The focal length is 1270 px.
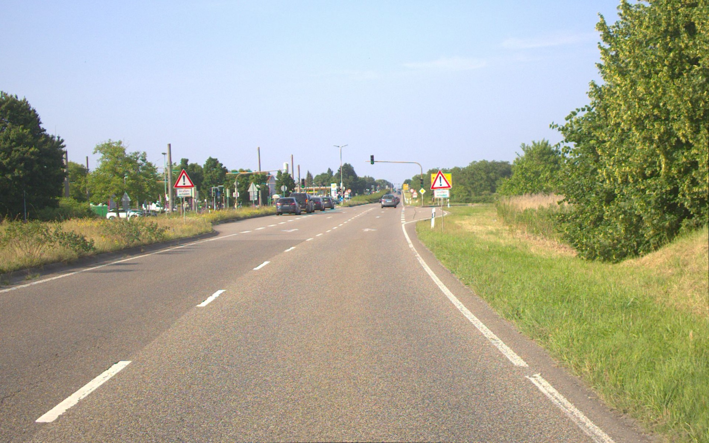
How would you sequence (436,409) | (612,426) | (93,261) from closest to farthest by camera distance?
(612,426) → (436,409) → (93,261)

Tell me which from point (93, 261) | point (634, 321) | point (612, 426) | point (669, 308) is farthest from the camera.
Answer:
point (93, 261)

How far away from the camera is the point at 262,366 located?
1119cm

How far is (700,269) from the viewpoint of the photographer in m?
19.2

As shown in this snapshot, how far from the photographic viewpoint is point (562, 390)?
9.99m

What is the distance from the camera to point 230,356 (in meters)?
11.9

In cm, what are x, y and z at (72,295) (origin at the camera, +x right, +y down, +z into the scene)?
(-416, 116, 1886)

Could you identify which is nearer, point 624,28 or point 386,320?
point 386,320

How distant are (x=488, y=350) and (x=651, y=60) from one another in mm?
15757

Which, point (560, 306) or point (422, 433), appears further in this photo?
point (560, 306)

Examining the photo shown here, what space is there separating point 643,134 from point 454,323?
45.3 feet

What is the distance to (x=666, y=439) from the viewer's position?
7964 mm

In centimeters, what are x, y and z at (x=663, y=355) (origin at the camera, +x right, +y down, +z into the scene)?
(256, 113, 1042)

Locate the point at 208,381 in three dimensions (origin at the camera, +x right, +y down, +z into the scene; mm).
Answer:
(-1170, 1332, 10293)

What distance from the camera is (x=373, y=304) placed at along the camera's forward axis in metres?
17.4

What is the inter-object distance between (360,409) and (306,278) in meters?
13.9

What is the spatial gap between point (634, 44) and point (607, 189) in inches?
143

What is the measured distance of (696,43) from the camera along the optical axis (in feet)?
86.5

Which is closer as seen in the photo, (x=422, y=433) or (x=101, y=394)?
(x=422, y=433)

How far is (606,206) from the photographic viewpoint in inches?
1148

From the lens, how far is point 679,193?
2585cm

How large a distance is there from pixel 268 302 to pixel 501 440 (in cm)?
997

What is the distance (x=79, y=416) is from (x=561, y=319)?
6.40 m
